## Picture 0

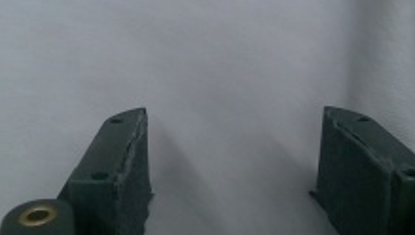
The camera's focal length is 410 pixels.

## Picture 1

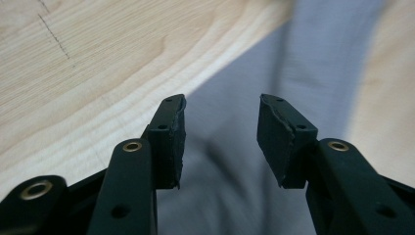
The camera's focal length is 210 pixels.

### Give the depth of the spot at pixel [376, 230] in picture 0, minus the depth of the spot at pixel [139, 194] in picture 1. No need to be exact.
2cm

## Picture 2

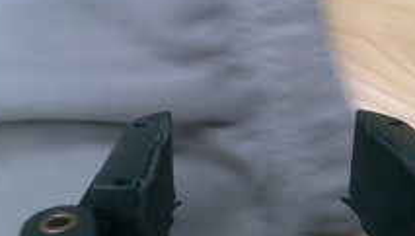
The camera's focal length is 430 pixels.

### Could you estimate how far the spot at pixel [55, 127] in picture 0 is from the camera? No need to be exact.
15cm

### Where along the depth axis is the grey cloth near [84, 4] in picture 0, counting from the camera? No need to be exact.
17cm

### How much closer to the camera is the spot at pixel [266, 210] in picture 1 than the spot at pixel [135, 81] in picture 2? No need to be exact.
4cm

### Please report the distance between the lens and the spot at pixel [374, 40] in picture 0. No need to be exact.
16cm

